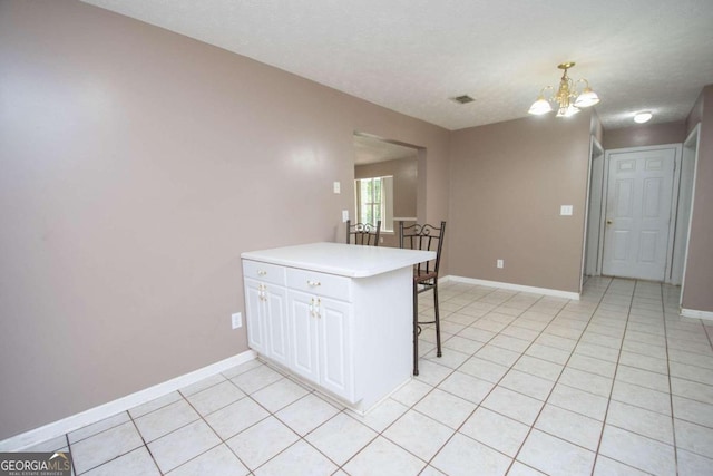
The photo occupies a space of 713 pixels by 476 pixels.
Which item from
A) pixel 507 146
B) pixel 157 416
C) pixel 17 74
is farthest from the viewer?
pixel 507 146

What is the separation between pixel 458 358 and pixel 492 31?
242 centimetres

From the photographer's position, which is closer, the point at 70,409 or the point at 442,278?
the point at 70,409

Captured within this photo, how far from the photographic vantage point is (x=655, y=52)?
233cm

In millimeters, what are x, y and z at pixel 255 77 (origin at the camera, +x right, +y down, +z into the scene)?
(-806, -1283, 2422)

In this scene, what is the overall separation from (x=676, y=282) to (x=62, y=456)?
6885 millimetres

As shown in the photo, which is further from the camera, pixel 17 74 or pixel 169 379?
pixel 169 379

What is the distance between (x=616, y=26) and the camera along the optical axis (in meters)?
1.99

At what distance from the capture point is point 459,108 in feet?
12.1

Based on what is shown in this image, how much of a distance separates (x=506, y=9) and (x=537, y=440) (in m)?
2.46

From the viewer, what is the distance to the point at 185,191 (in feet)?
6.90

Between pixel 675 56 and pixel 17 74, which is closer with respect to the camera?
pixel 17 74

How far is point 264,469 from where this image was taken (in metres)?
1.45

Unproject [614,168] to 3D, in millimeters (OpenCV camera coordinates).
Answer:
(4106, -1100, 4820)

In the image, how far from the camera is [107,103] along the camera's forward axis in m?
1.79

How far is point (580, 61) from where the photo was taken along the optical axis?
2.50 metres

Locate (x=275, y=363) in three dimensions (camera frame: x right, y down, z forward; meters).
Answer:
(-0.63, 0.99, 2.37)

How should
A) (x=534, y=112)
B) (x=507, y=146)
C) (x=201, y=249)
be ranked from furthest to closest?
(x=507, y=146) → (x=534, y=112) → (x=201, y=249)

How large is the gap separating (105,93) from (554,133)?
4.62m

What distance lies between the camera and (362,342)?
5.68ft

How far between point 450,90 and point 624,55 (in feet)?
4.44

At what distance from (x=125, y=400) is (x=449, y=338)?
252 cm

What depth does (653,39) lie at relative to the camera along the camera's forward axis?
2139 mm
